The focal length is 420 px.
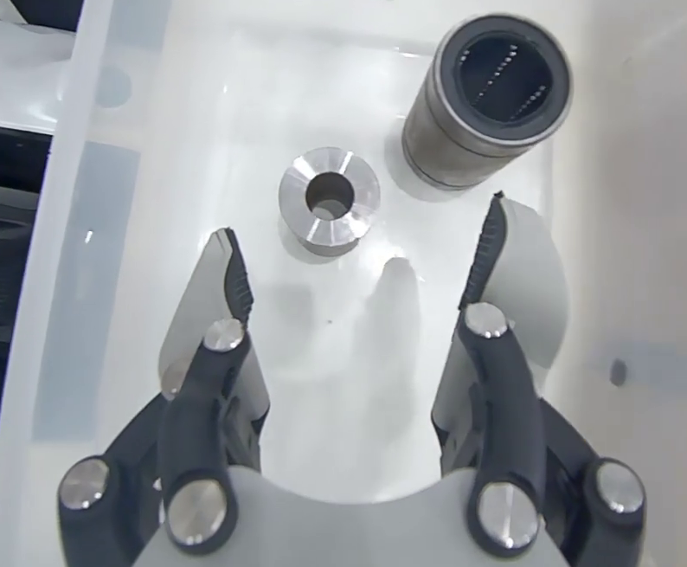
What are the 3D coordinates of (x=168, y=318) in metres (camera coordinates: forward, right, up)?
(0.202, -0.082, -0.016)

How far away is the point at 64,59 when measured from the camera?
424 mm

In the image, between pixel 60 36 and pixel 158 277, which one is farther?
pixel 60 36

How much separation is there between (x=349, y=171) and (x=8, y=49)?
19.83 inches

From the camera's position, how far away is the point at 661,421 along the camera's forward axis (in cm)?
12.7

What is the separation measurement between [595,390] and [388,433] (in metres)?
0.093

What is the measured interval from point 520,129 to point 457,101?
0.079 ft

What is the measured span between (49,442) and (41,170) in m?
0.499

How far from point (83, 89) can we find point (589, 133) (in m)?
0.195

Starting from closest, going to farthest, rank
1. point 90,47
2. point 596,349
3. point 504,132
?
point 90,47
point 504,132
point 596,349

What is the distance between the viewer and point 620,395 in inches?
5.80

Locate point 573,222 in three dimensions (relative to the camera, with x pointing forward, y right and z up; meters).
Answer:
(0.188, 0.110, 0.029)

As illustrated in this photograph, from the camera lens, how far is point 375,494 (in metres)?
0.203

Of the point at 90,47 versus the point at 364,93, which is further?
the point at 364,93

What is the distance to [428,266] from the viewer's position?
0.202 meters

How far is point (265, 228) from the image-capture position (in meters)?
0.202

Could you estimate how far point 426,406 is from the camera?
0.666 ft

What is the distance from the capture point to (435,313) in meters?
0.203

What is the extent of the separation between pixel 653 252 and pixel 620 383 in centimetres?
4.9

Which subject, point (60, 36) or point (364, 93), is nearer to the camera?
point (364, 93)

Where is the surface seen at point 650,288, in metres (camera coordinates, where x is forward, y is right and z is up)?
(0.134, 0.106, -0.003)

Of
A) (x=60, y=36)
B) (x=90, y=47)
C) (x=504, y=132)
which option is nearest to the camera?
(x=90, y=47)

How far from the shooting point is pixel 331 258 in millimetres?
202
